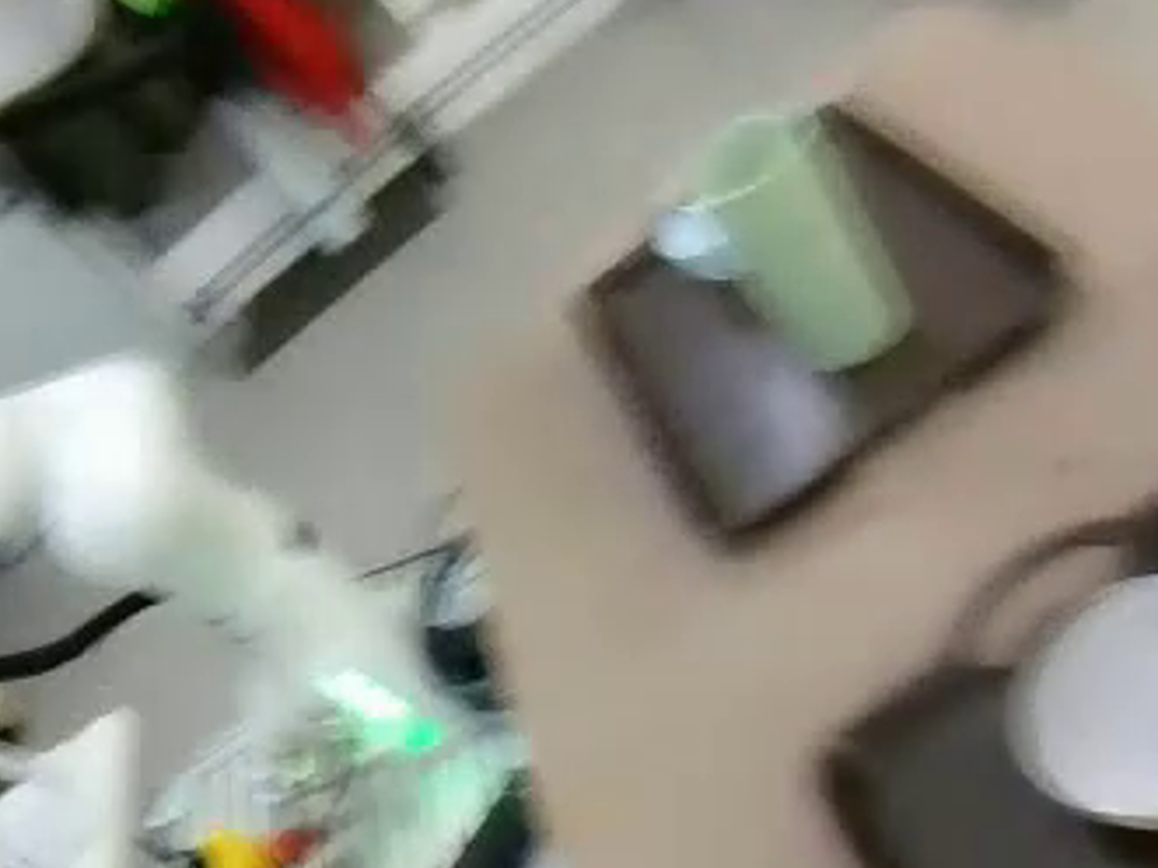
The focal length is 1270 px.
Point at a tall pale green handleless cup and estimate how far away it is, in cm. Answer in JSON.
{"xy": [816, 271], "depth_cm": 74.1}
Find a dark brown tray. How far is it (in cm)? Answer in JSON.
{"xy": [753, 428], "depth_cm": 83.1}
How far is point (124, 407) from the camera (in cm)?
94.3
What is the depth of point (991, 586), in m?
0.591
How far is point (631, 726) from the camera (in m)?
0.741
